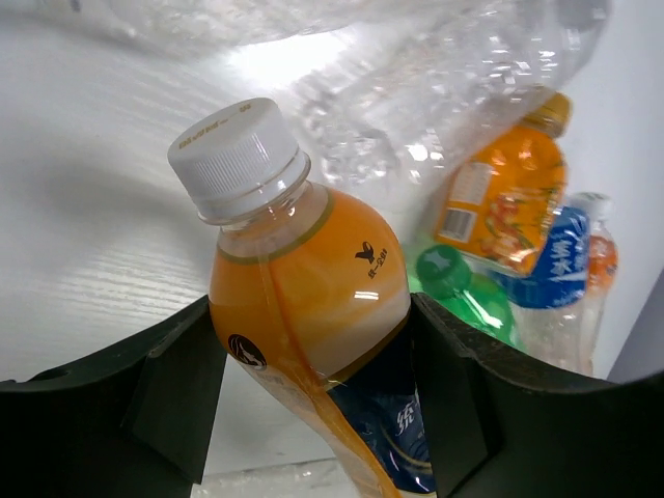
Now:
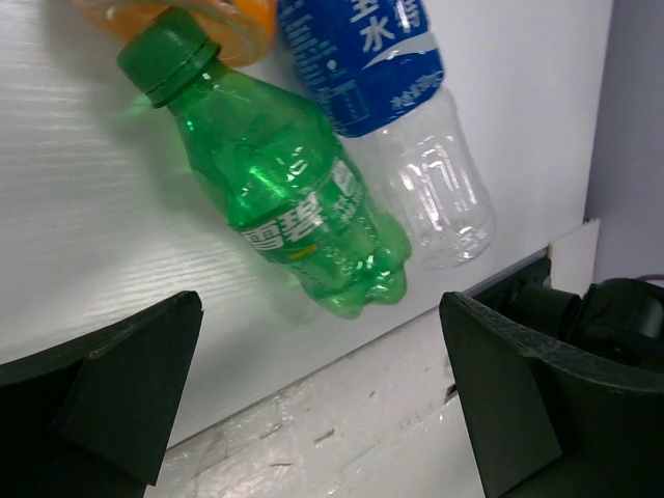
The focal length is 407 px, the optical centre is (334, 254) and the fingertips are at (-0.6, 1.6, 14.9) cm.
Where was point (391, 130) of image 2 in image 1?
[544, 313]
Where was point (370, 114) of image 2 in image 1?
[538, 302]
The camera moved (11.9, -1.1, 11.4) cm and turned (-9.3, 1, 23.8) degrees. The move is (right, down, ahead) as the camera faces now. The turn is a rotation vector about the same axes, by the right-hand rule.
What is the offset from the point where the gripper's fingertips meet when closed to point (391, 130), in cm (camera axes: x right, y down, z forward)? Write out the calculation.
In image 1: (544, 313)
Lens distortion: small
Without the rotation = (544, 313) rotated by (9.3, -1, -23.8) degrees = (529, 160)
Disparity in x = 529 - 391 = 138 px
Pixels from centre = 529 - 334 = 195 px
Depth = (focal length * move right - pixels from centre * move ahead) / disparity = (407 * 11.9 - 195 * 11.4) / 138 = (4843.3 - 2223) / 138 = 2620.3 / 138 = 19.0 cm
Right of the camera = (x - centre x) * depth / focal length = (391 - 334) * 19.0 / 407 = 2.7 cm
Down from the camera = (y - centre y) * depth / focal length = (130 - 254) * 19.0 / 407 = -5.8 cm
Offset = (right, down, depth) - fingertips = (2.7, -5.8, 19.0) - (-0.6, 1.6, 14.9) = (3.3, -7.4, 4.1) cm
Is that point where the fingertips would close? no
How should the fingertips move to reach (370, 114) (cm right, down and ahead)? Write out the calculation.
In image 1: (538, 302)
Lens distortion: small
Without the rotation = (538, 302) rotated by (9.3, -1, -23.8) degrees = (520, 152)
Disparity in x = 520 - 370 = 150 px
Pixels from centre = 520 - 334 = 186 px
Depth = (focal length * move right - pixels from centre * move ahead) / disparity = (407 * 11.9 - 186 * 11.4) / 150 = (4843.3 - 2120.4) / 150 = 2722.9 / 150 = 18.2 cm
Right of the camera = (x - centre x) * depth / focal length = (370 - 334) * 18.2 / 407 = 1.6 cm
Down from the camera = (y - centre y) * depth / focal length = (114 - 254) * 18.2 / 407 = -6.3 cm
Offset = (right, down, depth) - fingertips = (1.6, -6.3, 18.2) - (-0.6, 1.6, 14.9) = (2.2, -7.9, 3.3) cm
Is that point where the fingertips would close? no
